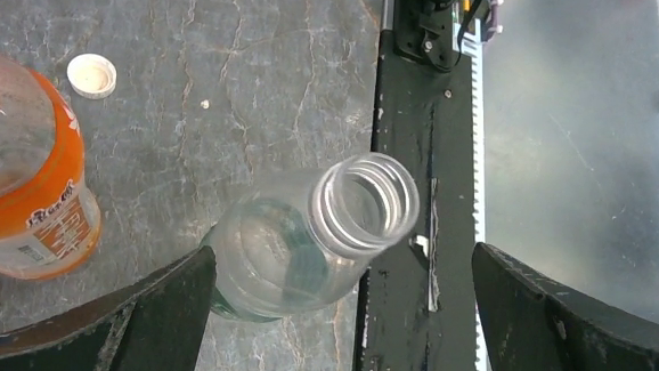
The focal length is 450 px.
1. What direction should the gripper shift laterally to get farther from the orange bottle? Return JSON.
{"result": "right"}
2. Which direction should the gripper move sideways to line up with the white bottle cap at 92,73? Return JSON.
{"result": "left"}
3. The white bottle cap at 92,73 doesn't move. Which direction in the frame, up or down, does the orange bottle have to travel to reach it? Return JSON.
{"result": "up"}
4. Relative to the orange bottle, is the white bottle cap at 92,73 farther from or closer to the camera? Return JSON.
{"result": "farther"}
